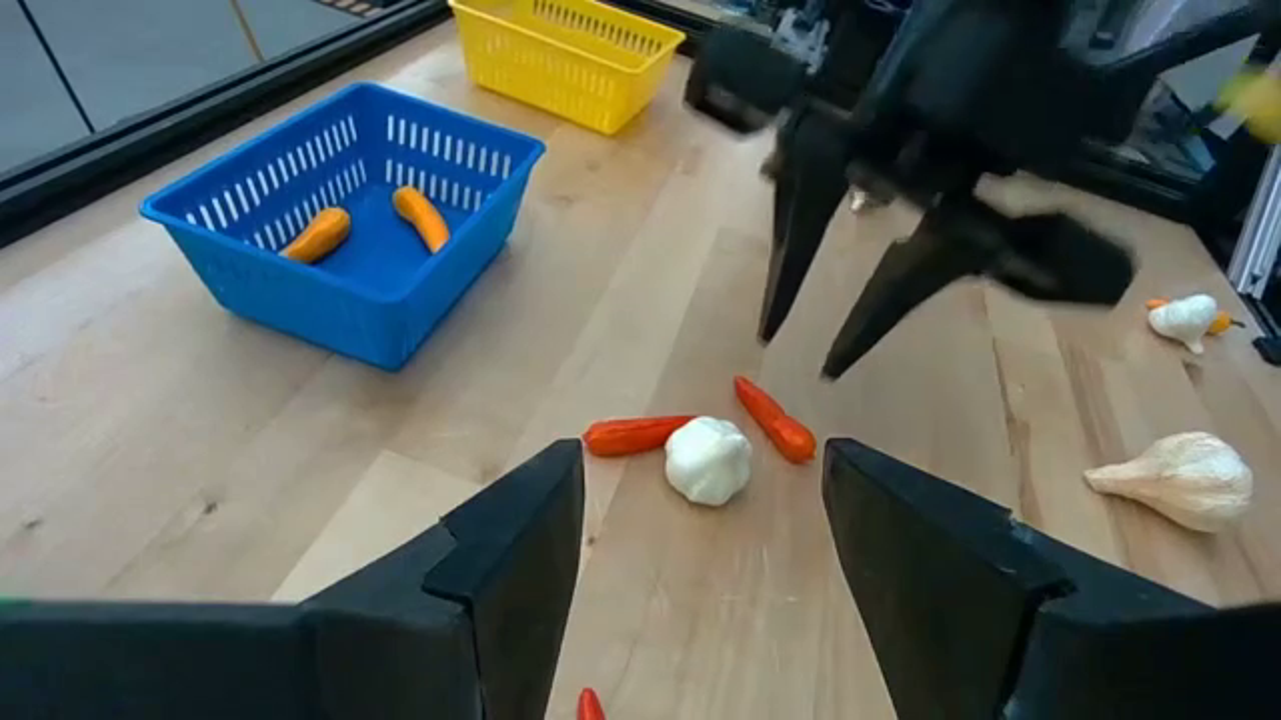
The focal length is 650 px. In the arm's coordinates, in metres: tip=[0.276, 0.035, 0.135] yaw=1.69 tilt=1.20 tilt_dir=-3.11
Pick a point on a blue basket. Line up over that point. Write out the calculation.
Blue basket: pixel (353, 221)
Where the gripper would land: below the picture
Offset right in the picture ≈ -0.148 m
Offset up in the picture ≈ 0.245 m
Picture right, in the arm's axes = (cos(yaw), sin(yaw)) = (cos(1.69), sin(1.69)) = (-0.119, 0.993)
Picture up, in the arm's axes = (-sin(yaw), cos(yaw)) = (-0.993, -0.119)
Move = offset right × picture right + offset up × picture up = -0.148 × (-0.119, 0.993) + 0.245 × (-0.993, -0.119) = (-0.226, -0.176) m
Target = tip + move = (0.276, 0.035) + (-0.226, -0.176) = (0.050, -0.141) m
Distance to move = √((-0.226)² + (-0.176)²) = 0.286 m
Lined up to begin with (within 0.02 m)? 0.286 ≥ 0.02, so no
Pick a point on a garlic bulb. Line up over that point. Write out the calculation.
Garlic bulb: pixel (705, 459)
Where the gripper would land: below the picture
Offset right in the picture ≈ 0.039 m
Offset up in the picture ≈ 0.103 m
Picture right, in the arm's axes = (cos(yaw), sin(yaw)) = (cos(1.69), sin(1.69)) = (-0.119, 0.993)
Picture up, in the arm's axes = (-sin(yaw), cos(yaw)) = (-0.993, -0.119)
Move = offset right × picture right + offset up × picture up = 0.039 × (-0.119, 0.993) + 0.103 × (-0.993, -0.119) = (-0.107, 0.026) m
Target = tip + move = (0.276, 0.035) + (-0.107, 0.026) = (0.169, 0.061) m
Distance to move = √((-0.107)² + 0.026²) = 0.110 m
Lined up to begin with (within 0.02 m)? 0.110 ≥ 0.02, so no
